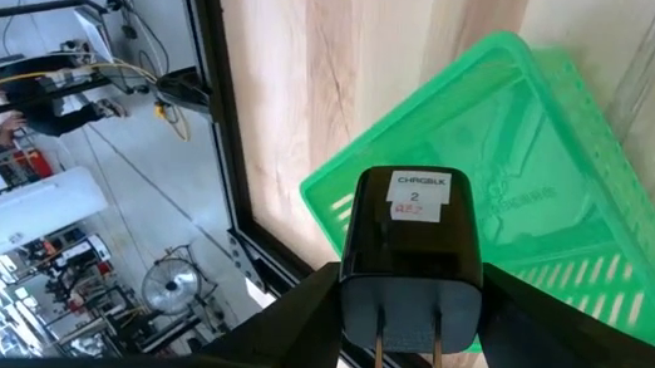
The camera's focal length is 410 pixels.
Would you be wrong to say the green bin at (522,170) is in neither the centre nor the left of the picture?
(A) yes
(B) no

(B) no

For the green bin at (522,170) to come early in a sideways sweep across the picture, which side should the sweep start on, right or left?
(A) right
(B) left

(A) right

